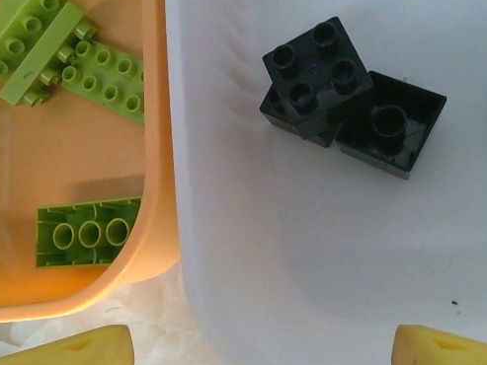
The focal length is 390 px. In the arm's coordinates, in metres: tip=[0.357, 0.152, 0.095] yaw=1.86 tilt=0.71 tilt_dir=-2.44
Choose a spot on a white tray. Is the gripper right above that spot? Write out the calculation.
White tray: pixel (314, 251)
Where the gripper would land: (323, 312)
Gap right in the picture: about -0.003 m
Gap up in the picture: about 0.027 m
Picture right, in the arm's axes = (cos(yaw), sin(yaw)) = (cos(1.86), sin(1.86)) = (-0.285, 0.958)
Picture up, in the arm's axes = (-sin(yaw), cos(yaw)) = (-0.958, -0.285)
Move = gap right * picture right + gap up * picture up = -0.003 * (-0.285, 0.958) + 0.027 * (-0.958, -0.285) = (-0.025, -0.011) m
Target = tip + move = (0.357, 0.152) + (-0.025, -0.011) = (0.332, 0.141) m
Length of the move = sqrt((-0.025)^2 + (-0.011)^2) = 0.027 m
Lined up (within 0.02 m)? 0.027 >= 0.02, so no
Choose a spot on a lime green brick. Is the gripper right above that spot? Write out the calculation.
Lime green brick: pixel (40, 70)
Where the gripper would land: (323, 312)
Gap right in the picture: about -0.143 m
Gap up in the picture: about 0.125 m
Picture right, in the arm's axes = (cos(yaw), sin(yaw)) = (cos(1.86), sin(1.86)) = (-0.285, 0.958)
Picture up, in the arm's axes = (-sin(yaw), cos(yaw)) = (-0.958, -0.285)
Move = gap right * picture right + gap up * picture up = -0.143 * (-0.285, 0.958) + 0.125 * (-0.958, -0.285) = (-0.079, -0.173) m
Target = tip + move = (0.357, 0.152) + (-0.079, -0.173) = (0.278, -0.021) m
Length of the move = sqrt((-0.079)^2 + (-0.173)^2) = 0.190 m
Lined up (within 0.02 m)? 0.190 >= 0.02, so no
